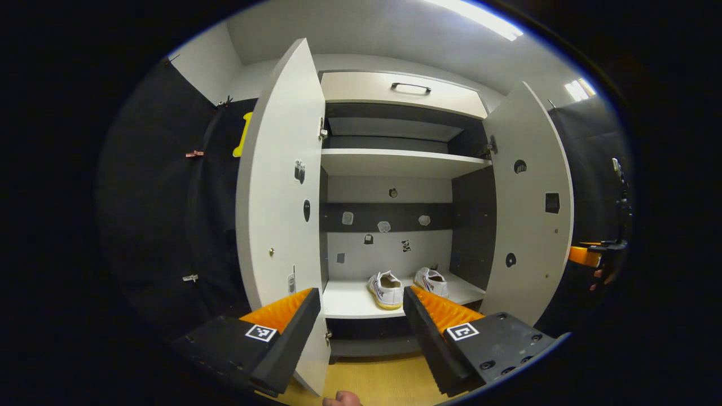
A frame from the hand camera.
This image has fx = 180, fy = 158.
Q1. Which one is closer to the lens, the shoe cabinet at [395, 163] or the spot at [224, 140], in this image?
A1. The shoe cabinet at [395, 163] and the spot at [224, 140] differ in depth, and the closer of them is the shoe cabinet at [395, 163].

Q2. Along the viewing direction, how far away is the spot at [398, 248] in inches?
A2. Measured from the camera, the spot at [398, 248] is 25 inches away.

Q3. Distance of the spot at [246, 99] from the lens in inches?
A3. The picture puts the spot at [246, 99] at a depth of 31 inches.

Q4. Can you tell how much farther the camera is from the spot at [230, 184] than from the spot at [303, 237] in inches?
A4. In this image, the spot at [230, 184] is behind the spot at [303, 237] by roughly 19 inches.

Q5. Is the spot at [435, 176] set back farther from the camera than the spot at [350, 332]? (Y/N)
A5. Y

